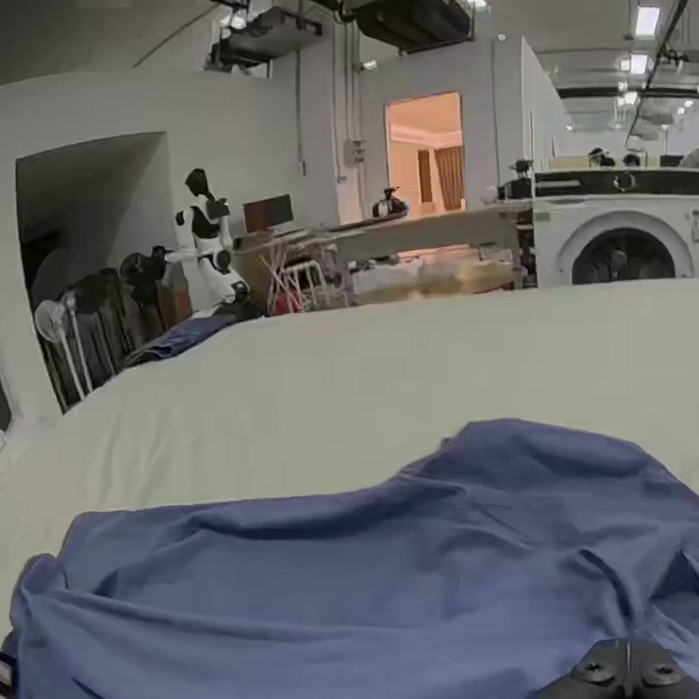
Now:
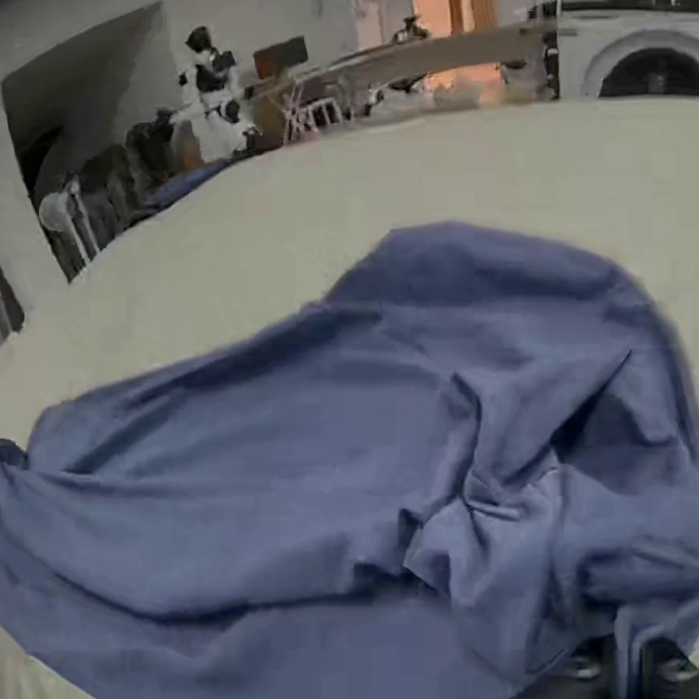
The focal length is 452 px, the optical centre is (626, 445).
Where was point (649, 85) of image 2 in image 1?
[612, 260]
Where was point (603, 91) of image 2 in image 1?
[575, 270]
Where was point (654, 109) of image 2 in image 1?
[633, 294]
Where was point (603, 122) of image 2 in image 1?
[591, 309]
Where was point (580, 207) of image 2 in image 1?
[595, 398]
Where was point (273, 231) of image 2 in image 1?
[306, 401]
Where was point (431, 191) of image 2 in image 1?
[456, 378]
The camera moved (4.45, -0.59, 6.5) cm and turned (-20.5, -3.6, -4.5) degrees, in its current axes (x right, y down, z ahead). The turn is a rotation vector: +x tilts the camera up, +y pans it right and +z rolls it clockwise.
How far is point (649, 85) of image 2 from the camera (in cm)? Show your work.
In image 1: (612, 260)
Lens distortion: too large to triangulate
Depth by eye ≈ 106.4 cm
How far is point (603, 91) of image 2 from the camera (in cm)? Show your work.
In image 1: (575, 270)
Lens distortion: too large to triangulate
Depth by eye ≈ 107.6 cm
